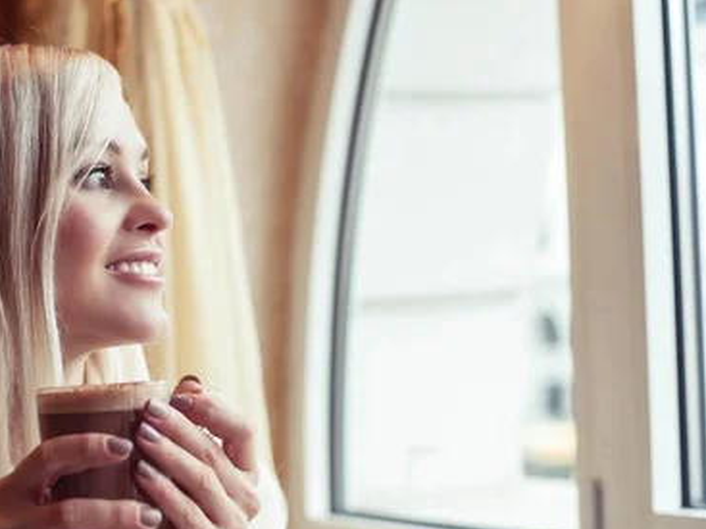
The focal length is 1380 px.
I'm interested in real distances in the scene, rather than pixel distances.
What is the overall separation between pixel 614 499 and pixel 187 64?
2.74ft

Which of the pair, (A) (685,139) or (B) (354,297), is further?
(B) (354,297)

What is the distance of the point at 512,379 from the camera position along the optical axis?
2.53m

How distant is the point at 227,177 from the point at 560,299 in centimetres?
68

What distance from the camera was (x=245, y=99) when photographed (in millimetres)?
2306

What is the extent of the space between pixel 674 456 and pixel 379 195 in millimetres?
939

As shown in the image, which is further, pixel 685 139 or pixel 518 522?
pixel 518 522

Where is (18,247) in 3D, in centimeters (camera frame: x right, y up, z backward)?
(-32, 2, -131)

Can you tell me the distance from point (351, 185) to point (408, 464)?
1.63ft

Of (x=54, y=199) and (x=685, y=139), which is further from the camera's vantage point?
(x=685, y=139)

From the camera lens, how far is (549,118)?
2180 mm

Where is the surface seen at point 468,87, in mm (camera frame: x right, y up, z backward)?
(201, 308, -2408)

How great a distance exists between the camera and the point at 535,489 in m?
2.29

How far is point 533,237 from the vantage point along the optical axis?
7.72ft

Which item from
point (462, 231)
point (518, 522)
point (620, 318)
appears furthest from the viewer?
point (462, 231)

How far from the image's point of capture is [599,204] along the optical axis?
1646 mm

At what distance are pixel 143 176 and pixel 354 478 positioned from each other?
1080 millimetres

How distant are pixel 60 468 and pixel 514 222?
1.47 meters

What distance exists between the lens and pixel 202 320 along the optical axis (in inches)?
73.3

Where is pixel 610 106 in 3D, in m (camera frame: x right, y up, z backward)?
(0.30, 0.19, -1.63)

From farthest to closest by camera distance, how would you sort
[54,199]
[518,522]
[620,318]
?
[518,522] → [620,318] → [54,199]

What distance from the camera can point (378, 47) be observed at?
2.29m

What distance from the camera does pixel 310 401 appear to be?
2323 millimetres
